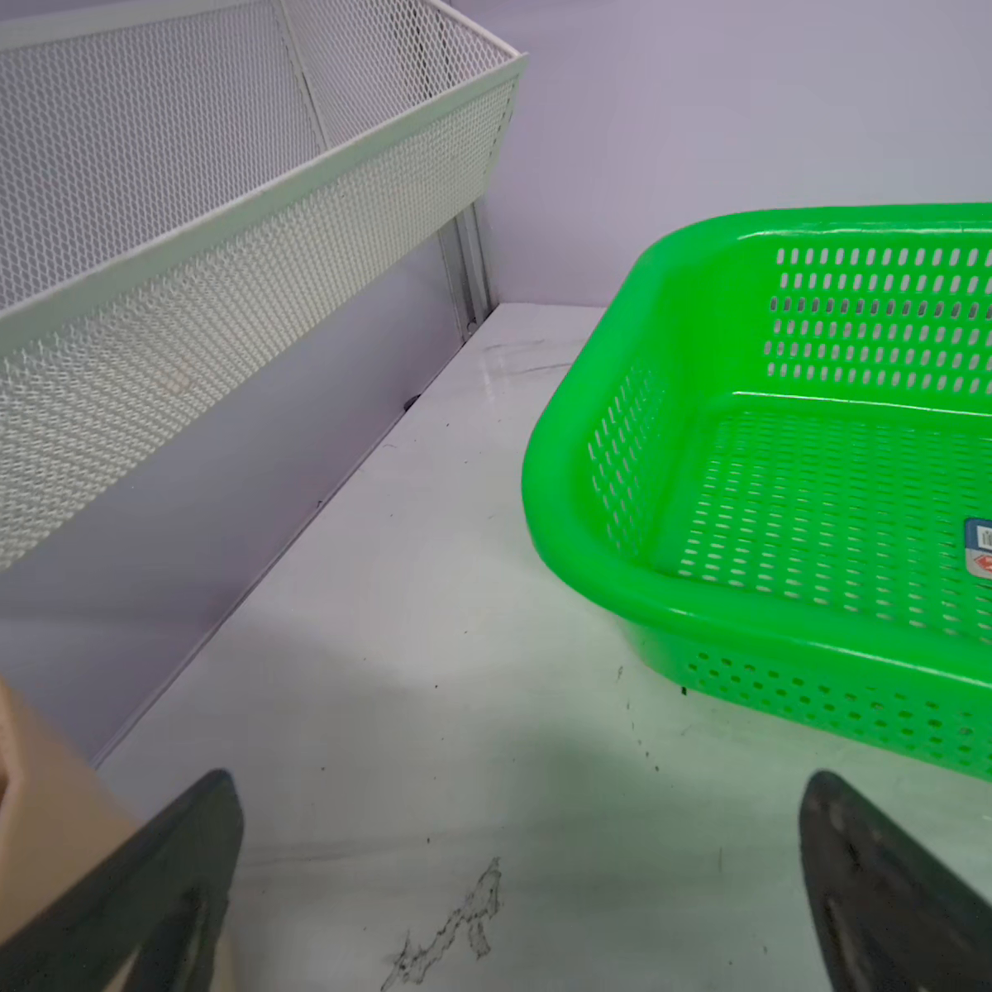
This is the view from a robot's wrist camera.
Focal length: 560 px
- the green basket at pixel (845, 380) sideways distance from gripper: right: 19.0 cm
- forward reach from the jaw tips to the green basket at pixel (845, 380): 25.3 cm
